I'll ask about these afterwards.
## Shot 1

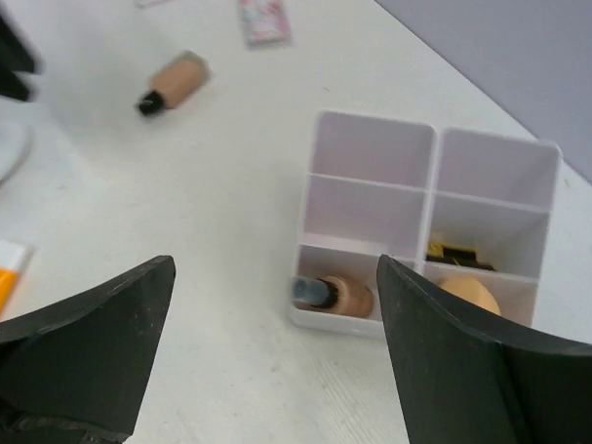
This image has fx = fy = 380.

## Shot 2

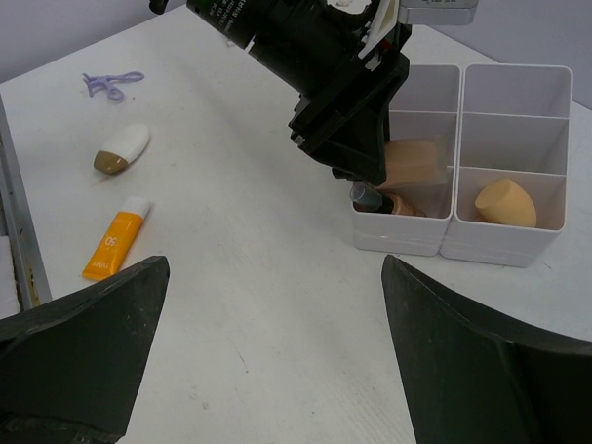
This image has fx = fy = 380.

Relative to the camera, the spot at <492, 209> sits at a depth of thirty-four centimetres.
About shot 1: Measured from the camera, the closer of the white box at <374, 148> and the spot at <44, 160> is the white box at <374, 148>.
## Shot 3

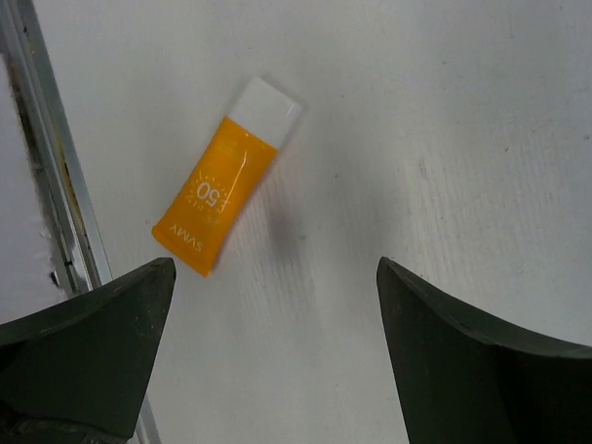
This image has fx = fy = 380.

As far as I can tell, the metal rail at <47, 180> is twenty-six centimetres from the camera.
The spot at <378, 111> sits twenty-one centimetres from the camera.
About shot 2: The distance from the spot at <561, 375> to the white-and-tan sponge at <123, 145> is fifty-nine centimetres.
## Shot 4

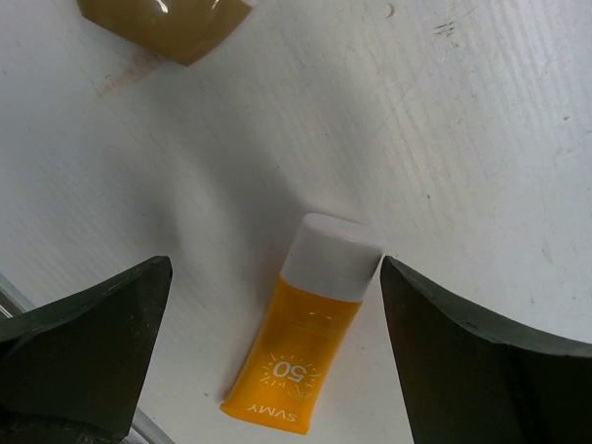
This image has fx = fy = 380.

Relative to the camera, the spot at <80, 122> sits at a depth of fourteen centimetres.
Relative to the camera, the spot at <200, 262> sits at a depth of sixteen centimetres.
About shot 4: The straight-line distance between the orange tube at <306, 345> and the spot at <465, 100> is eleven centimetres.
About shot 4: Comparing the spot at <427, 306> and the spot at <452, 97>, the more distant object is the spot at <452, 97>.
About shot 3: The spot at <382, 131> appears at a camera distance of twenty-one centimetres.
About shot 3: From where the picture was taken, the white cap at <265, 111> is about twenty centimetres away.
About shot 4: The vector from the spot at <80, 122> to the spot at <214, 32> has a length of six centimetres.
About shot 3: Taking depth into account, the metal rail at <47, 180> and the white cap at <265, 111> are seventeen centimetres apart.
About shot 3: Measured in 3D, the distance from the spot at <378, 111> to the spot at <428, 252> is eight centimetres.
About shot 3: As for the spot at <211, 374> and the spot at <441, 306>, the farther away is the spot at <211, 374>.
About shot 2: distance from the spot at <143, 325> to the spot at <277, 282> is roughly twenty-nine centimetres
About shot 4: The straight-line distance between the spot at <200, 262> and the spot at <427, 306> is ten centimetres.
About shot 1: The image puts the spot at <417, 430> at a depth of eleven centimetres.
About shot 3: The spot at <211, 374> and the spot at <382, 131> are nineteen centimetres apart.
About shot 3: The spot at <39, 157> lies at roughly twenty-six centimetres from the camera.
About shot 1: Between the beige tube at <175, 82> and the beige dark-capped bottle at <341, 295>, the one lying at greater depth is the beige tube.
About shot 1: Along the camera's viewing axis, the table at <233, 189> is forty-two centimetres out.
